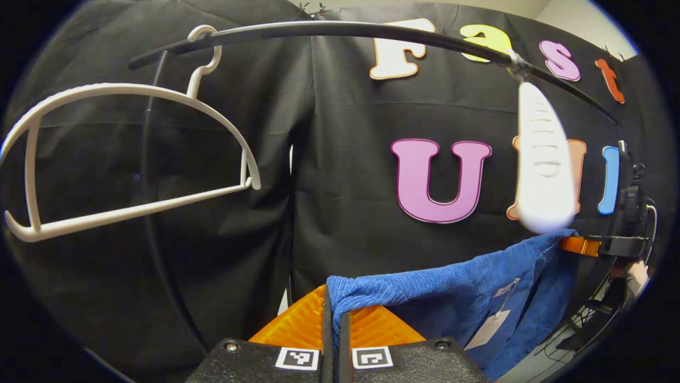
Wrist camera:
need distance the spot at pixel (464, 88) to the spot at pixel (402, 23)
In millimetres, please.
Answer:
That's roughly 376 millimetres.
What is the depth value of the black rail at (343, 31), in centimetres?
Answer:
Around 14.5 centimetres.
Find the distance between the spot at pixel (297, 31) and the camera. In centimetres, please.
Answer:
Roughly 14.3 centimetres from the viewpoint.
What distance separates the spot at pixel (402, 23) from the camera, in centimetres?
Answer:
60.6 centimetres from the camera.
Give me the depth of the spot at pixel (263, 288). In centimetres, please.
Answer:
Somewhere near 64.9 centimetres.
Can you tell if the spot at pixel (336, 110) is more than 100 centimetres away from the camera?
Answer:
No
